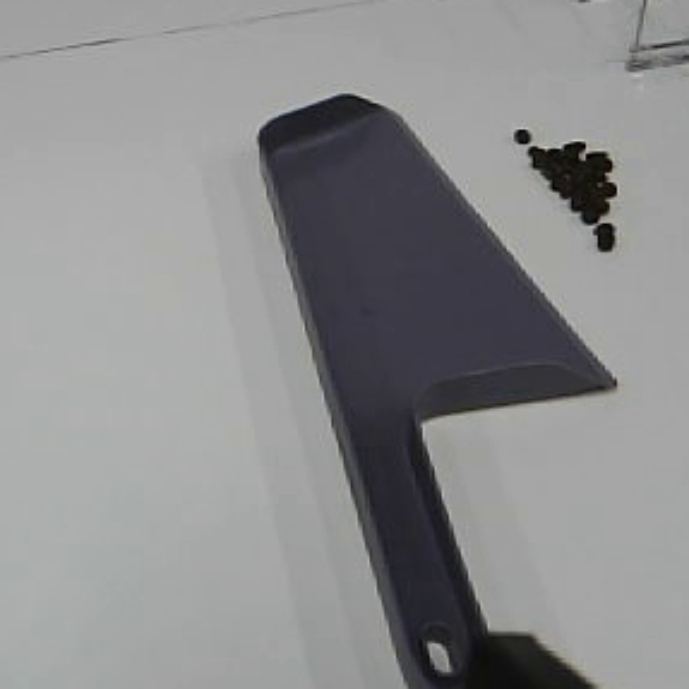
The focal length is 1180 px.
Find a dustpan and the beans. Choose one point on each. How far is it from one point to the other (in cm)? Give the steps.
Dustpan: pixel (411, 322), depth: about 48.4 cm
Beans: pixel (577, 178), depth: about 53.1 cm
Gap in the image plane: about 10.7 cm
Depth gap = 53.1 - 48.4 = 4.7 cm
Straight-line distance = sqrt(gap in the image plane^2 + depth gap^2) = sqrt(10.7^2 + 4.7^2) = 11.7 cm
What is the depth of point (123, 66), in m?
0.622
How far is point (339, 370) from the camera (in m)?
0.469
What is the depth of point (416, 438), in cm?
44.5
